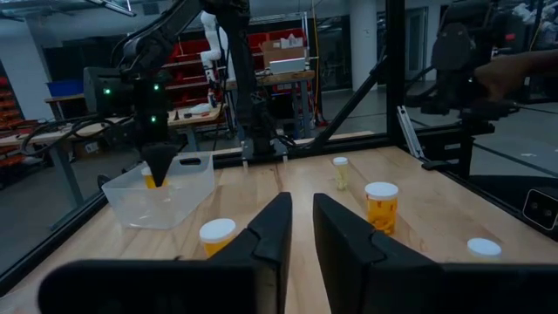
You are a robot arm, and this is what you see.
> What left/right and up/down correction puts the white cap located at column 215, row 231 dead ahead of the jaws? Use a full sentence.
To aim the arm at the white cap located at column 215, row 231, jog it 91 millimeters to the left and 146 millimeters down.
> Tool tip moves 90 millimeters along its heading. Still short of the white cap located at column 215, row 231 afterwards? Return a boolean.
true
